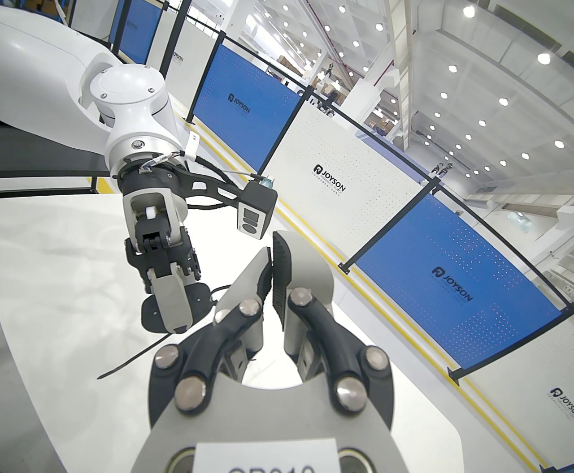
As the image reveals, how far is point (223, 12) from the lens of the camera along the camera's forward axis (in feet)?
10.06

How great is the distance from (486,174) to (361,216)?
465.6 cm

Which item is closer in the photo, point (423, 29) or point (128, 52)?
point (128, 52)

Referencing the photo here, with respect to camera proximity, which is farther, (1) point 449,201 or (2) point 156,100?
(1) point 449,201

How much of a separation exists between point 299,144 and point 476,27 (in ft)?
8.84

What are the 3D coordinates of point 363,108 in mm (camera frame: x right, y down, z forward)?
(1085, -1534, 2894)

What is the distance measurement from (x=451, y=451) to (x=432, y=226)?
1029 millimetres

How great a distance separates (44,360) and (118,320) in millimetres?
86

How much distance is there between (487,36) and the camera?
6.985 feet

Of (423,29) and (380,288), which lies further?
(423,29)

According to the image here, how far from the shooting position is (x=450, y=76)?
3017 mm

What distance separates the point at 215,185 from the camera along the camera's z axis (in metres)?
0.24

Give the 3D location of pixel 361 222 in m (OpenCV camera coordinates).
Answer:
(0.477, -0.013, 1.322)

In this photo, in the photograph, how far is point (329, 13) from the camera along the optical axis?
3314 millimetres

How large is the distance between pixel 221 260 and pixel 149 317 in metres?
0.32

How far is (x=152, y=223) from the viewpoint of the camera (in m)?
0.17

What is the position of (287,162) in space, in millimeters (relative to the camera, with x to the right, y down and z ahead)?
(38, -399, 1430)

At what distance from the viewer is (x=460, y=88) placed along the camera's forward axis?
3.10 meters

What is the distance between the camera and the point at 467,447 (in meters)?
1.52

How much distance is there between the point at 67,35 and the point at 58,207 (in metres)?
0.29

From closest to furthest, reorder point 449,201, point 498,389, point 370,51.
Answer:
point 449,201 < point 498,389 < point 370,51

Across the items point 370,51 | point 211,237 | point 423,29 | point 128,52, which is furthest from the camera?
point 370,51

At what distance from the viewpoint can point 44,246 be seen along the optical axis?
0.30 m
